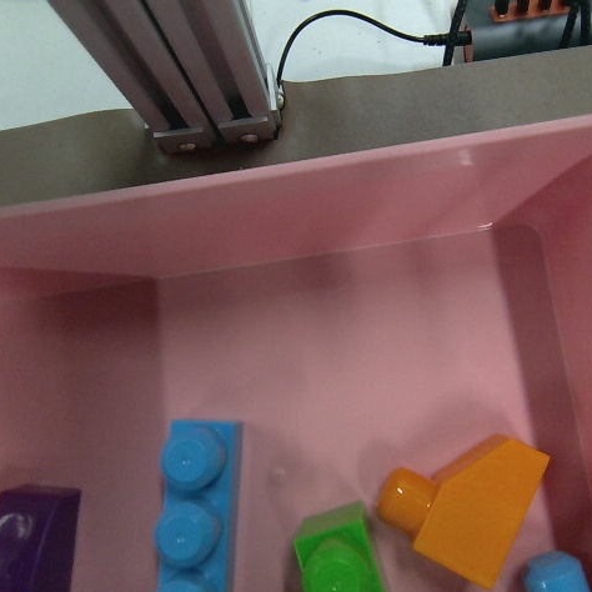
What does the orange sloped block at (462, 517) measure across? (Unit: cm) That'd be about 5.5 centimeters.
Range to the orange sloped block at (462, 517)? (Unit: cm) It's about 25.2 centimeters away.
